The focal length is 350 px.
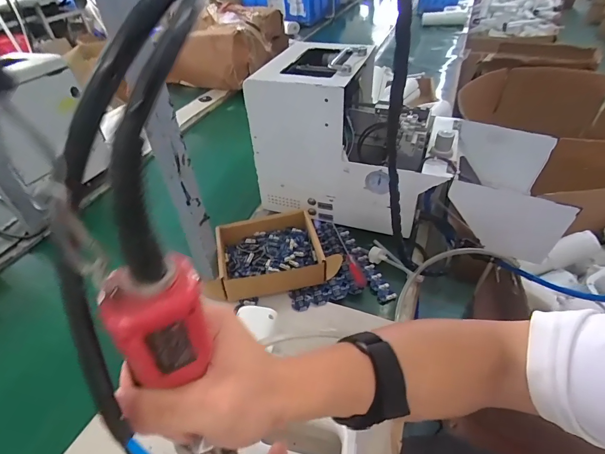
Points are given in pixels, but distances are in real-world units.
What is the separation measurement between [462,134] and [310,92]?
344 mm

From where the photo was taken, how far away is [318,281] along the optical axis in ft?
1.88

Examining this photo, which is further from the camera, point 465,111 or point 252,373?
point 465,111

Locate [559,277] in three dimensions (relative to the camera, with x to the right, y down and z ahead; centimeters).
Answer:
(60.2, 11.7, 83.0)

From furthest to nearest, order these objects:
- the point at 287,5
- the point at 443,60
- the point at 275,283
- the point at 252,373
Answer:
the point at 287,5, the point at 443,60, the point at 275,283, the point at 252,373

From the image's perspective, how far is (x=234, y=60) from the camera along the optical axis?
3.992 ft

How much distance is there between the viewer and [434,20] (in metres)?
2.02

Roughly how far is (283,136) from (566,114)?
65.06 inches

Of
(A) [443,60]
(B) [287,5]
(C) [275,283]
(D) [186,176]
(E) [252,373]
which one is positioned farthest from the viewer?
(B) [287,5]

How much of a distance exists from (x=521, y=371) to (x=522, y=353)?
15mm

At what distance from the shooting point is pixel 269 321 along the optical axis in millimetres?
481

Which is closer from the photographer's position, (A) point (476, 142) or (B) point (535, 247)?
(B) point (535, 247)

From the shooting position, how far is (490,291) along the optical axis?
852 mm

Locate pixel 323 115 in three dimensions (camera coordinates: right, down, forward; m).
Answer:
(0.033, -0.173, 0.550)

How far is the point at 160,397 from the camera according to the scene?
17.7 cm

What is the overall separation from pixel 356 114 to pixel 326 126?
0.12 meters

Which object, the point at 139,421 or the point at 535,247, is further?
the point at 535,247

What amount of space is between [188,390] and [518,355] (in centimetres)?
27.2

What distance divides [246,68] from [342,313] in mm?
973

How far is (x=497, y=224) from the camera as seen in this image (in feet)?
1.84

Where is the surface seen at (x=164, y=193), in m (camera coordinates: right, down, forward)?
(-0.194, -0.047, 0.498)

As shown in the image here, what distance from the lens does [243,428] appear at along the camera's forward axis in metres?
0.19

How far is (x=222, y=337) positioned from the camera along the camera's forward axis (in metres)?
0.21
